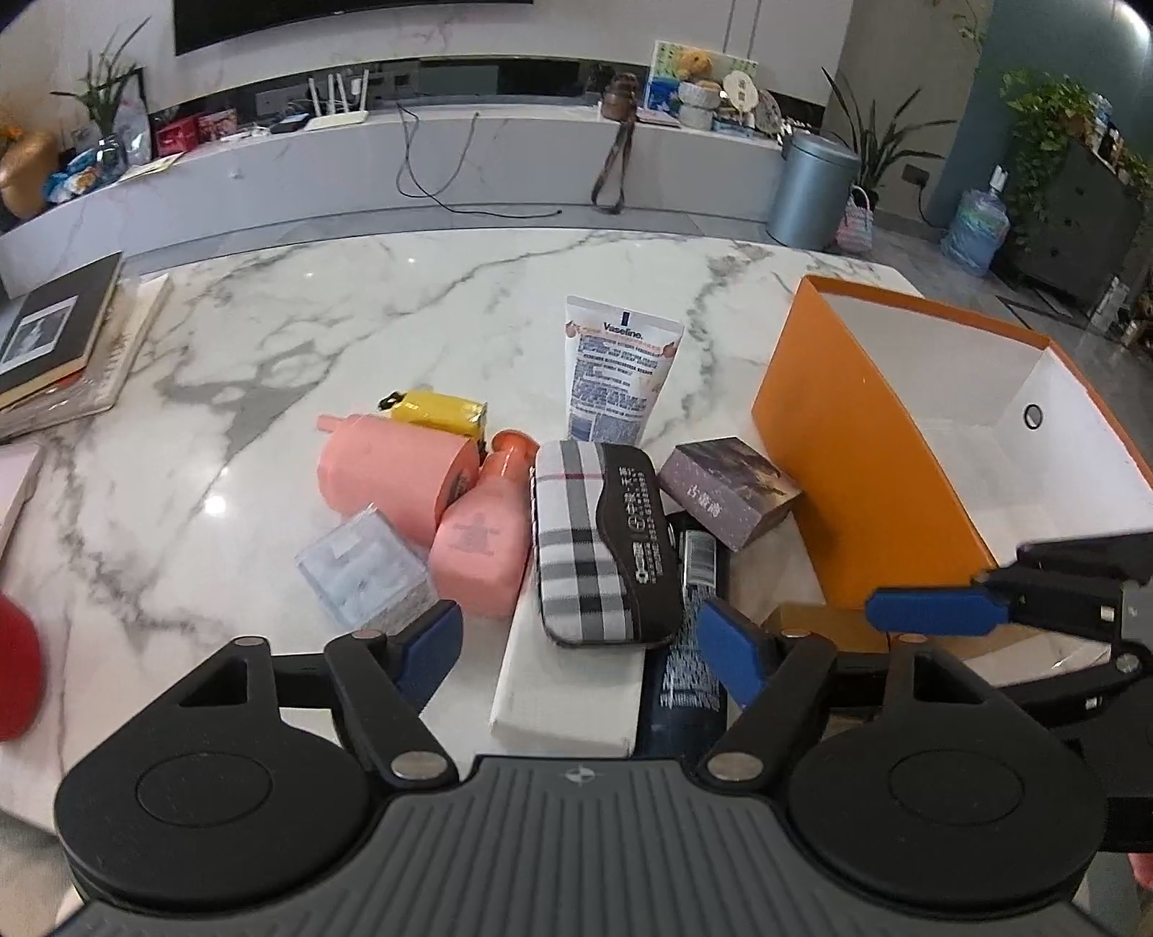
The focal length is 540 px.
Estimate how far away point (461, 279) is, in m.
0.455
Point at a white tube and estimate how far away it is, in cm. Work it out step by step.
Location: (617, 374)
Opposite edges: (565, 365), (661, 389)
Apparent size = √((661 - 565)² + (389 - 365)²) = 99 px
Real size ≈ 5.0 cm
Distance = focal length × real size / apparent size = 540 × 5.0 / 99 = 27.3 cm
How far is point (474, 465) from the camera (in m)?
0.273
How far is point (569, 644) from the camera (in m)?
0.208
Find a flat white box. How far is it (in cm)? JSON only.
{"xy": [570, 693], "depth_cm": 20.5}
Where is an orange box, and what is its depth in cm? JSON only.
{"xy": [851, 460], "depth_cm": 25.5}
